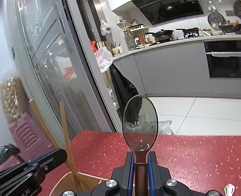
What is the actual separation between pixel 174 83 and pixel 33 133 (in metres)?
1.794

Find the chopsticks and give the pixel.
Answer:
[66,139]

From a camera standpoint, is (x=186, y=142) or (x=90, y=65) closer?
(x=186, y=142)

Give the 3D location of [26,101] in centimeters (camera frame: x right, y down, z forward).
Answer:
(-100.4, -1.6, 123.9)

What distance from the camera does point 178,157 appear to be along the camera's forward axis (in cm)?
28.8

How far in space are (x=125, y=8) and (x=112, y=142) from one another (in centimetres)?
229.2

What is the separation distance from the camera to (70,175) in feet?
0.592

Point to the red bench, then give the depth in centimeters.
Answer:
[212,155], 24.9 centimeters

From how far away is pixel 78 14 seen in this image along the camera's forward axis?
43.4 cm

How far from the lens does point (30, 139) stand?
1.157m

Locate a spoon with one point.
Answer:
(140, 123)

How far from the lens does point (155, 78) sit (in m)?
1.957

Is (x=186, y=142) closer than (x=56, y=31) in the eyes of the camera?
Yes

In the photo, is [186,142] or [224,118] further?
[224,118]

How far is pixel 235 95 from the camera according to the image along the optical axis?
1231mm

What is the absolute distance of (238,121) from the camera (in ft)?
3.085

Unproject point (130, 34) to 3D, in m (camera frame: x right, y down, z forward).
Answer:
(0.136, -1.074, 2.175)

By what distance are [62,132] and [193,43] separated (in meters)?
1.620

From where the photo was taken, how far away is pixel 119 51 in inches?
88.34

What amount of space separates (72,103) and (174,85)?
1.458m
